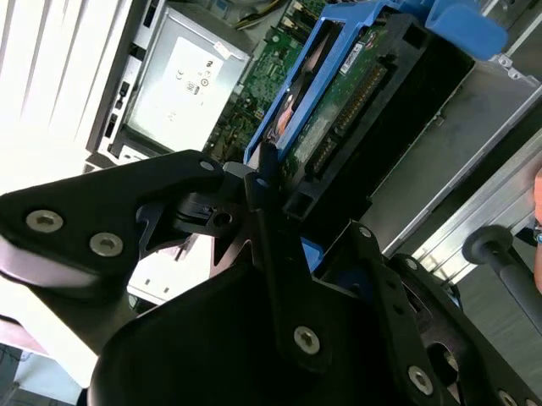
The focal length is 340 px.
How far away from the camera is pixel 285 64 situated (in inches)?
16.81

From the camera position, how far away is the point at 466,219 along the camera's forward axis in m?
0.555

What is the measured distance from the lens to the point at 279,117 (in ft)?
0.645

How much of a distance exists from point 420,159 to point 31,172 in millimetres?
592

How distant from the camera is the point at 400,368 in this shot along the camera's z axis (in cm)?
6.9

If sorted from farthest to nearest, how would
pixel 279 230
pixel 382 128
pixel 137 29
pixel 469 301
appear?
pixel 469 301, pixel 137 29, pixel 382 128, pixel 279 230

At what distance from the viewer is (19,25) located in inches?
16.90

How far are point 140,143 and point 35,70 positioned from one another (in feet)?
0.859

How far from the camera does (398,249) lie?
377 mm

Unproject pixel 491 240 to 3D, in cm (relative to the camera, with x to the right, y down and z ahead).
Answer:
(37.5, 6.7, 56.3)

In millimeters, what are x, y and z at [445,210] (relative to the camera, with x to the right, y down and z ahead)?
(182, 9, 347)

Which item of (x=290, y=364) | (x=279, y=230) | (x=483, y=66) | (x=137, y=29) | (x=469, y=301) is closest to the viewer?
(x=290, y=364)

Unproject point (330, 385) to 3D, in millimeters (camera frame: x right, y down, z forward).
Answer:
(12, 36, 65)

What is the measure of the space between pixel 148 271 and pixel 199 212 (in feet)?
1.906

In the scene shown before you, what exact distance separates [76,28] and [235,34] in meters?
0.228

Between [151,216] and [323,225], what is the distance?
0.065 meters

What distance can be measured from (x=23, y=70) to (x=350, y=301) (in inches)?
21.89

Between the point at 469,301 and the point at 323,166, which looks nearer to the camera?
the point at 323,166

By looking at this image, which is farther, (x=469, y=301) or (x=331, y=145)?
(x=469, y=301)

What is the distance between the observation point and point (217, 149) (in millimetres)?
476

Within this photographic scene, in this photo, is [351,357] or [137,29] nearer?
[351,357]

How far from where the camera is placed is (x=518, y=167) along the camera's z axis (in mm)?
507

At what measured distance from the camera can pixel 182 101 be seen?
0.315 meters
